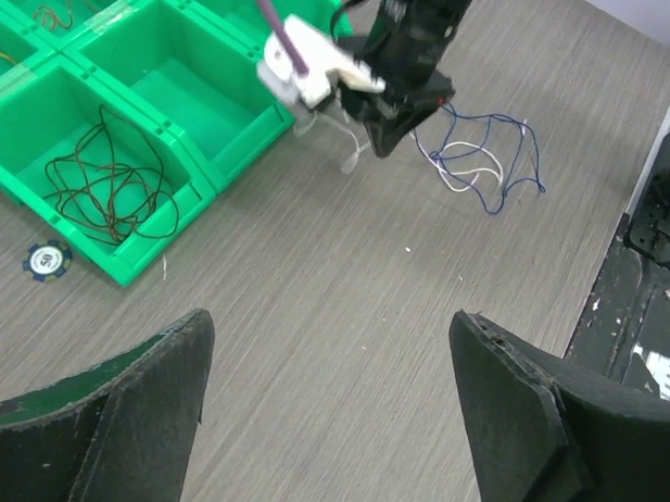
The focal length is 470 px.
Question: Sideways bump of the blue-and-white poker chip at (48, 261) with the gripper: leading edge is left or right, camera view?
Answer: Left

Question: Would a sideways shift to the camera's right take the gripper away from or toward the blue-and-white poker chip at (48, 261)?
Answer: Away from

